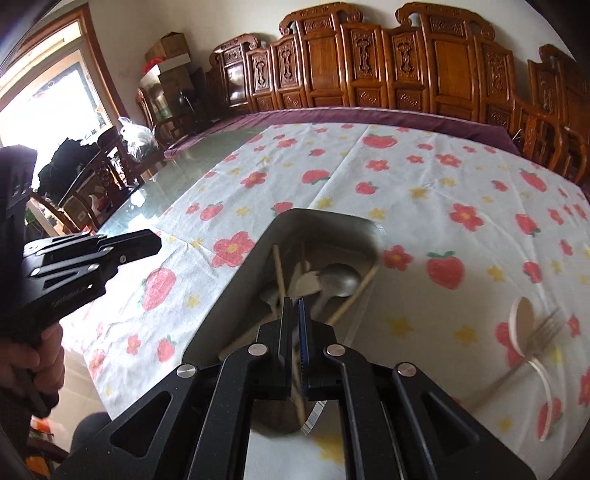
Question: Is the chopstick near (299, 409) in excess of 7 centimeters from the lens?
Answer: yes

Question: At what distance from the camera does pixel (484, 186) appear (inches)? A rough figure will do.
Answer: 11 inches from the camera.

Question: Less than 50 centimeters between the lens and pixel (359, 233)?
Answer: yes

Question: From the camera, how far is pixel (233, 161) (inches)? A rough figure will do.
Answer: Close to 21 inches.

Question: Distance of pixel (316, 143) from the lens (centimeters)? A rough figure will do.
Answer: Close to 49 centimeters.

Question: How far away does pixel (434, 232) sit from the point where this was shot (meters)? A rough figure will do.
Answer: Somewhere near 0.25 meters.

